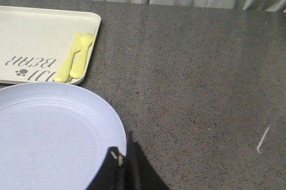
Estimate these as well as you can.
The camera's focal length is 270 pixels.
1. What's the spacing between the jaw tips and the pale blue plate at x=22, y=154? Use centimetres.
26.3 cm
